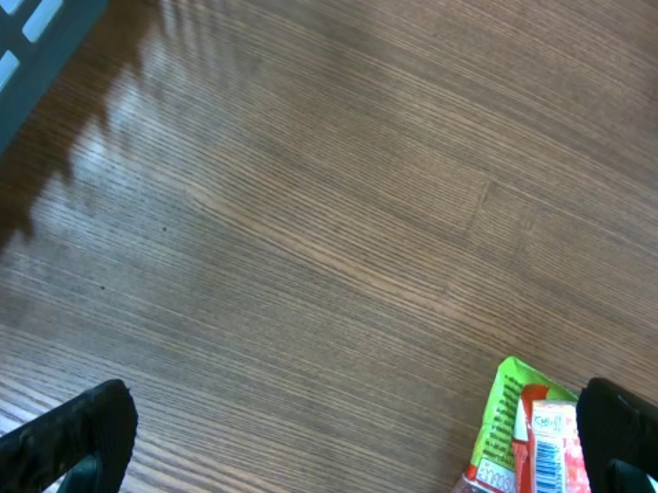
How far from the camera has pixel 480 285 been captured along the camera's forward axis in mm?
278

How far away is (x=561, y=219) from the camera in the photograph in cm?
29.1

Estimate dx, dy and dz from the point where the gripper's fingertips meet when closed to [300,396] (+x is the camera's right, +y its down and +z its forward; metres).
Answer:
(-0.021, 0.052, 0.162)

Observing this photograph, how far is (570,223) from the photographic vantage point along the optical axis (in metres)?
0.291

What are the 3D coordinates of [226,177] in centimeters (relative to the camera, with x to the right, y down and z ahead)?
(-6.0, -4.1, 26.9)

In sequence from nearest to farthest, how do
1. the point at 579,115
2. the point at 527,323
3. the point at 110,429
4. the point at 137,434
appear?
the point at 110,429 → the point at 137,434 → the point at 527,323 → the point at 579,115

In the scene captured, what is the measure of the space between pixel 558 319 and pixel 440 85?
174mm

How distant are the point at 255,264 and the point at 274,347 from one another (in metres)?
0.049

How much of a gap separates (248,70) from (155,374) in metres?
0.188

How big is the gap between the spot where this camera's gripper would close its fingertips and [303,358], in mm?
169

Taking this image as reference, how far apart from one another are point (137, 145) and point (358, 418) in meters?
0.204

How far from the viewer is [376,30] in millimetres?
294

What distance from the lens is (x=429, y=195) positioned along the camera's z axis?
0.282 metres

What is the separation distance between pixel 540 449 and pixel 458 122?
0.681ft

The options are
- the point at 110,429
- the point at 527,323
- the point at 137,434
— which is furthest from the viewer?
the point at 527,323

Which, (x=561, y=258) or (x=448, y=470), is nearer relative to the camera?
(x=448, y=470)

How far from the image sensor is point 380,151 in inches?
11.12

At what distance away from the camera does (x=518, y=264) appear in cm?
28.3

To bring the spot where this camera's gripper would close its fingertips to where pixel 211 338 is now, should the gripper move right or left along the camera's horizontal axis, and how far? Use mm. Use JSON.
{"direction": "left", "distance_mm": 71}

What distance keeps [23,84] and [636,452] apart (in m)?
0.287

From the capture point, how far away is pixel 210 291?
0.259 metres

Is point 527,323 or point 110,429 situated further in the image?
point 527,323

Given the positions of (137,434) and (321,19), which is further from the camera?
(321,19)

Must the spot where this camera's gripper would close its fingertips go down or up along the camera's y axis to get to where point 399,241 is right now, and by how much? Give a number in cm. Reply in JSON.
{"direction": "up", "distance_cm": 3.7}

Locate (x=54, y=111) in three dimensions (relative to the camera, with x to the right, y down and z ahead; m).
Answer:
(-0.156, -0.077, 0.263)

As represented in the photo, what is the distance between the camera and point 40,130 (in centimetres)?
26.0

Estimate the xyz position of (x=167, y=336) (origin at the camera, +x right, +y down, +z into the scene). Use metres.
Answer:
(-0.089, 0.050, 0.253)
